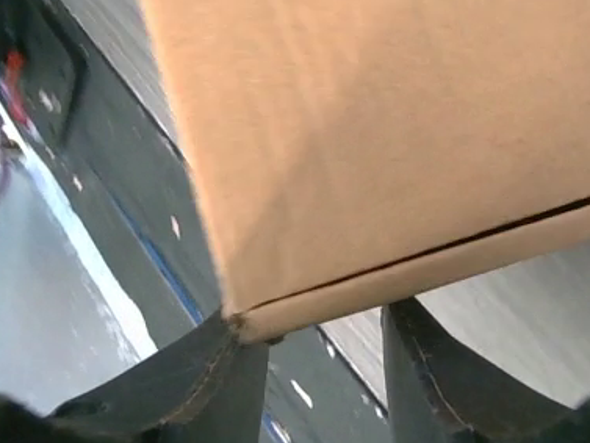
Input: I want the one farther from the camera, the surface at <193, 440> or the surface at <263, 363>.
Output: The surface at <263, 363> is the more distant one.
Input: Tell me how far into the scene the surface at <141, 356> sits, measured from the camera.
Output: Close to 14.2 in.
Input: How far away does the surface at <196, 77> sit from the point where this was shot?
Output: Maybe 4.1 in.
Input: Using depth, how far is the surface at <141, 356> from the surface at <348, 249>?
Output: Just about 11.2 in.
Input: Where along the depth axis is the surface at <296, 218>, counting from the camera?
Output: It's roughly 4.1 in from the lens.
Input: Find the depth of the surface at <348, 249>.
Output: 4.1 in.
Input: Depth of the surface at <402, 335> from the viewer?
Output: About 4.2 in.
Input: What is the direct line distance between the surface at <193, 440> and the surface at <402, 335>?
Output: ~1.9 in
